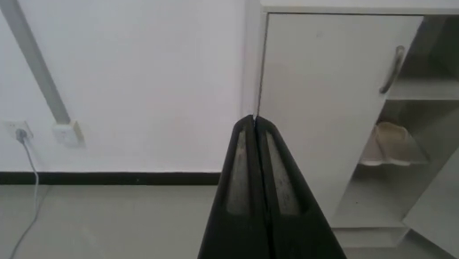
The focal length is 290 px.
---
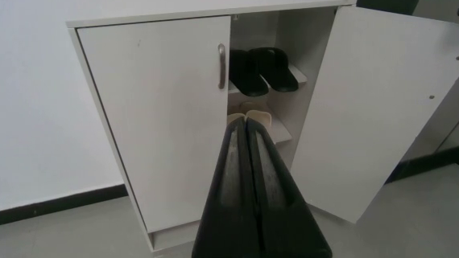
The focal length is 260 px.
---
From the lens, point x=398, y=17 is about 0.450 m away.
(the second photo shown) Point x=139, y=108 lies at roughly 0.454 m from the camera.
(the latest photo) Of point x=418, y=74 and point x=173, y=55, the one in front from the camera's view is point x=173, y=55.
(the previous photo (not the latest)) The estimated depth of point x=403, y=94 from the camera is 0.582 m.
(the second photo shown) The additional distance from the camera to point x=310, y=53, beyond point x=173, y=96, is 0.141 m.
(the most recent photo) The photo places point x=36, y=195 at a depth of 0.823 m.
